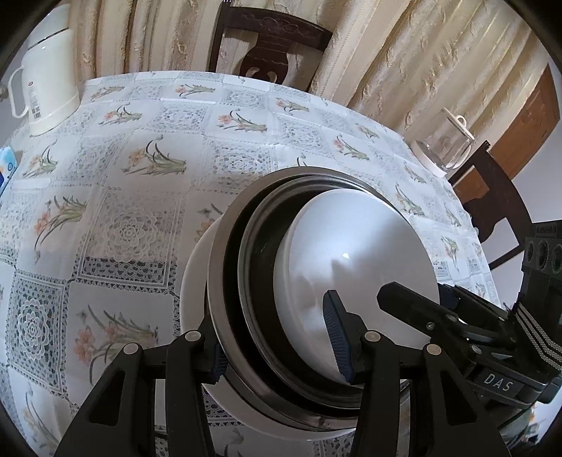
What's the camera depth reading for the surface at column 432, row 185? (Unit: centimeters) Answer in JSON.
Answer:
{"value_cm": 45.3}
Which one is more distant from the lens: the surface at column 246, row 107 or the surface at column 391, row 296? Answer in JSON.
Answer:
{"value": "surface at column 246, row 107"}
So how far is the surface at column 184, row 120 from the surface at column 391, row 296? (Unit: centimeters) Answer in JSON.
Answer:
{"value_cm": 33.1}
distance from camera to the surface at column 184, row 120? (Unit: centimeters) Answer in JSON.
Answer:
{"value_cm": 26.3}
